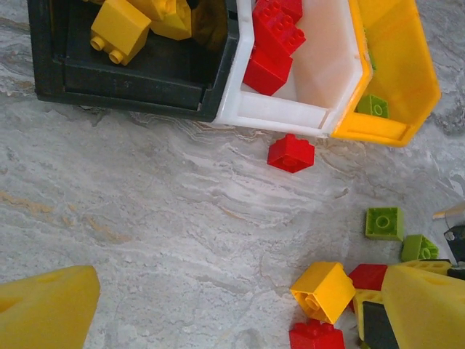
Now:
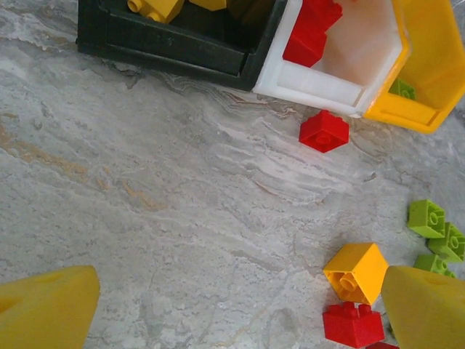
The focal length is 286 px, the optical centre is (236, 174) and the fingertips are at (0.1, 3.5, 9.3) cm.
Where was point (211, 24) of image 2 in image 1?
[176, 53]
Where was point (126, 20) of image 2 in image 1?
[81, 69]
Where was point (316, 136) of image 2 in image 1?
[282, 159]
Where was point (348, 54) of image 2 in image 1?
[314, 76]
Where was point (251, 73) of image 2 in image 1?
[210, 107]
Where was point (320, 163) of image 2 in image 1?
[289, 183]
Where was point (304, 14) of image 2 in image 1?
[265, 42]
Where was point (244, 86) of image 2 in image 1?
[205, 118]
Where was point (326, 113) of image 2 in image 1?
[291, 136]
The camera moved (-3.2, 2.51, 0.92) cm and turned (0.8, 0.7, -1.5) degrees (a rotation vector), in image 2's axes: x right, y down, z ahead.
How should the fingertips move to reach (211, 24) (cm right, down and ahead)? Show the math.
In image 1: (176, 53)
Lens distortion: small
Corrected for the turn = (176, 53) rotated by (-0.8, -0.7, 1.5) degrees = (176, 56)
Disparity in x = 176 - 211 = -35 px
Pixels from centre = 176 - 236 = -60 px
Depth = (focal length * move right - pixels from centre * move ahead) / disparity = (286 * (-3.2) - (-60) * 0.92) / (-35) = (-915.2 - (-55.2)) / (-35) = -860 / (-35) = 24.6 cm
Right of the camera ≈ -2.1 cm
Down from the camera ≈ -13.1 cm
Offset = (right, down, depth) - fingertips = (-2.1, -13.1, 24.6) - (0.1, 3.5, 9.3) = (-2.2, -16.6, 15.3) cm
Between the fingers? no
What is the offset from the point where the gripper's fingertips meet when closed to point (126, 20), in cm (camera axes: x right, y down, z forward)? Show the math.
In image 1: (81, 69)
Lens distortion: small
Corrected for the turn = (81, 69) rotated by (-0.8, -0.7, 1.5) degrees = (80, 69)
Disparity in y = 69 - 20 = 49 px
Pixels from centre = 69 - 174 = -105 px
Depth = (focal length * move down - pixels from centre * move ahead) / disparity = (286 * 2.51 - (-105) * 0.92) / 49 = (717.86 - (-96.6)) / 49 = 814.46 / 49 = 16.6 cm
Right of the camera ≈ -6.5 cm
Down from the camera ≈ -9.1 cm
Offset = (right, down, depth) - fingertips = (-6.5, -9.1, 16.6) - (0.1, 3.5, 9.3) = (-6.6, -12.6, 7.3) cm
Between the fingers? no
